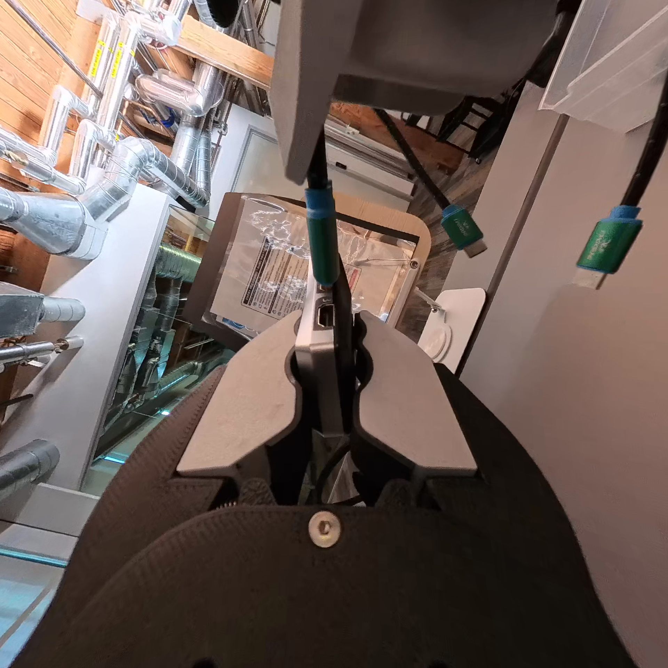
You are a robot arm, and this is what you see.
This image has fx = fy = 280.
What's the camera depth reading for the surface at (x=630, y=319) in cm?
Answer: 24.9 cm
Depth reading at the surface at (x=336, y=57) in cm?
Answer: 6.2 cm
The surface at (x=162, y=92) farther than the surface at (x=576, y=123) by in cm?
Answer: 217.1 cm
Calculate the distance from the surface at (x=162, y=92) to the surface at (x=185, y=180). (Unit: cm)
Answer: 71.5 cm
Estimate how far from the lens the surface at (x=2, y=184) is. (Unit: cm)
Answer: 215.9 cm
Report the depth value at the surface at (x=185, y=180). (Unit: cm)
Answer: 281.4 cm
